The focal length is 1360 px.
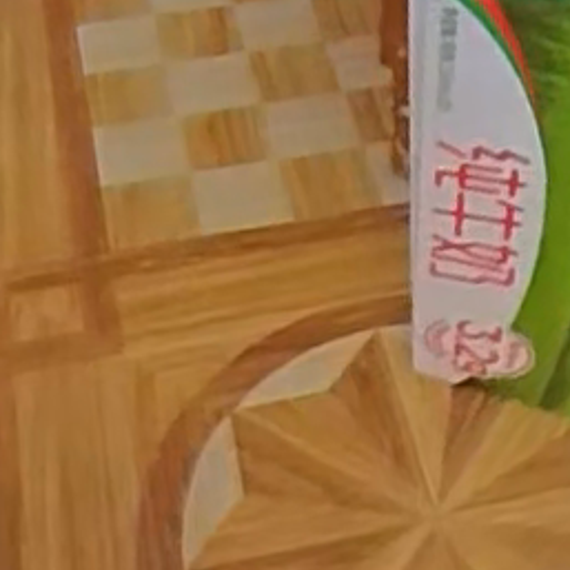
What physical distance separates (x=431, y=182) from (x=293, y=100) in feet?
1.228

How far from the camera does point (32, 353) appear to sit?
928mm

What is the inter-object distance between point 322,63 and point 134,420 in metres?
0.374

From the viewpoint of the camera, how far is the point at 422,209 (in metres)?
0.765

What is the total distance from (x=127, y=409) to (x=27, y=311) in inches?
4.26

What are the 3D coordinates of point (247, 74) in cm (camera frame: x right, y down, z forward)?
(-3.2, -17.4, 112.3)

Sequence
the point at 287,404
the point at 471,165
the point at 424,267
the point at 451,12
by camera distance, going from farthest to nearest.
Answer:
the point at 287,404
the point at 424,267
the point at 471,165
the point at 451,12

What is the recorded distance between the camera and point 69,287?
964 millimetres

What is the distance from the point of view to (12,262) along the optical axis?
3.245ft

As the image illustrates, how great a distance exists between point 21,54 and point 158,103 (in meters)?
0.145

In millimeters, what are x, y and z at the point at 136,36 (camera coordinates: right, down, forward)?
(-129, -215, 1178)

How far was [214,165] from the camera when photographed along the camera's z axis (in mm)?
1061

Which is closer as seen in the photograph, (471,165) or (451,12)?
(451,12)

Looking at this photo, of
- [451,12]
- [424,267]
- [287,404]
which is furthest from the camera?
[287,404]

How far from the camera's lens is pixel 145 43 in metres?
1.161

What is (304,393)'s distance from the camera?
0.901 metres

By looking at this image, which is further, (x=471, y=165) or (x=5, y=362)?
(x=5, y=362)

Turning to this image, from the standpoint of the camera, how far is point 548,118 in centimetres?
68.8

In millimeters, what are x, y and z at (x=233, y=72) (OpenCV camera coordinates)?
(-43, -177, 1127)

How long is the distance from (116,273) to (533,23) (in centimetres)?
42.4

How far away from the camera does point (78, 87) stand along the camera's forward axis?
43.19 inches

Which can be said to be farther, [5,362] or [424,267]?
[5,362]

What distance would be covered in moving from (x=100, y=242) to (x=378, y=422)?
0.254 m
